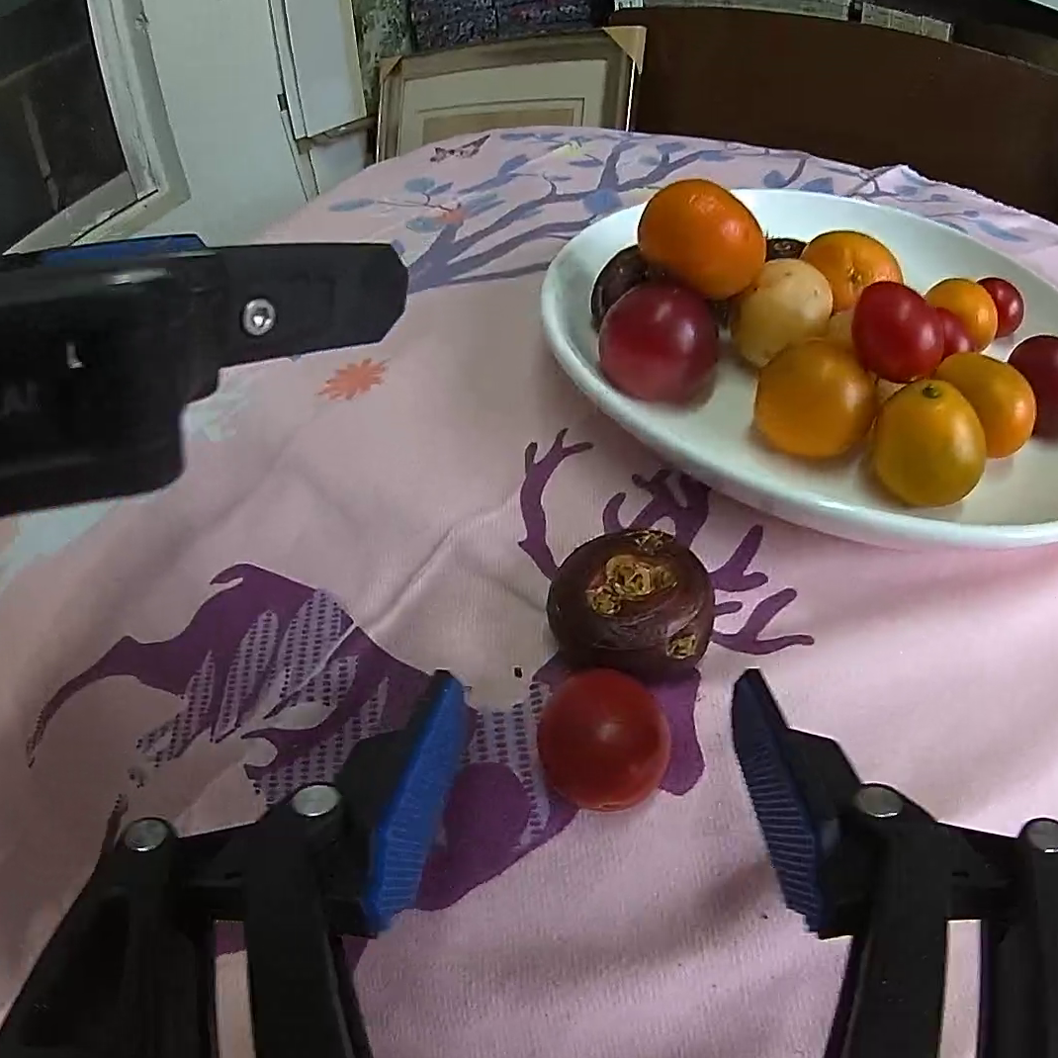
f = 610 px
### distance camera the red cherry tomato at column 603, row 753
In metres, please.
Around 0.115 metres.

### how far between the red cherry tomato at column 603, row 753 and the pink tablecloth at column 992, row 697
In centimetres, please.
About 10.7 centimetres, straight-line.

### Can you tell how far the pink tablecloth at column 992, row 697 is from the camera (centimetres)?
Close to 13.6 centimetres.

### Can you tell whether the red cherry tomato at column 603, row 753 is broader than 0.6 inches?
yes

